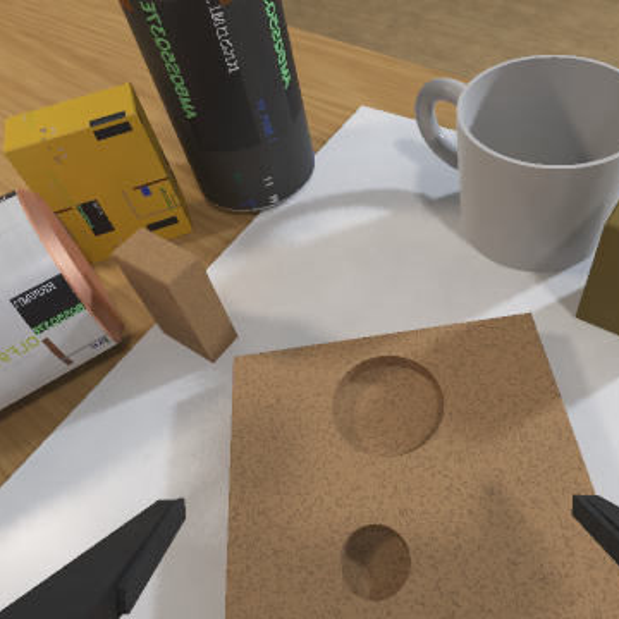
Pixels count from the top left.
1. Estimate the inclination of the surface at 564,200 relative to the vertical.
3 deg.
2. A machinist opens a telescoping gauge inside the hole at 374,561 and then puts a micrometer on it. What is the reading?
23 mm.
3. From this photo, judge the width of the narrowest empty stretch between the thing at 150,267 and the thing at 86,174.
52 mm.
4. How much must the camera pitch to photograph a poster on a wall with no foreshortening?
52 deg.
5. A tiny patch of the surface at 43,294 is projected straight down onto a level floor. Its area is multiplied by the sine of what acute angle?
32 deg.
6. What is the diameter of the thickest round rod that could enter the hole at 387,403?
42 mm.
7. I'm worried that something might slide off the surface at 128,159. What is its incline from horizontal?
90 deg.
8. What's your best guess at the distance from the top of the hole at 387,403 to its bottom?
8 mm.
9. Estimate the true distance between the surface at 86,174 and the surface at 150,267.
80 mm.
